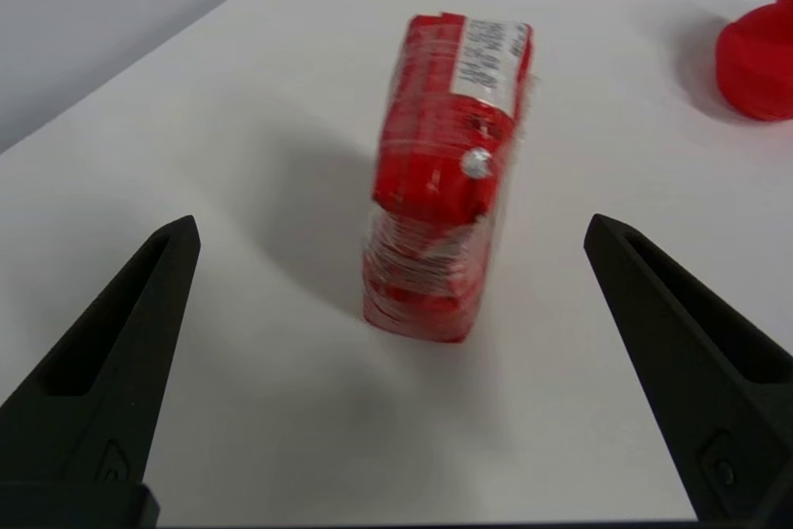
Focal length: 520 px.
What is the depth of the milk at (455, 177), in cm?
10.6
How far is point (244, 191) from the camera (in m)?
0.206
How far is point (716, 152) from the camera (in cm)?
19.5
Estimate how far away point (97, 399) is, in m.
0.072
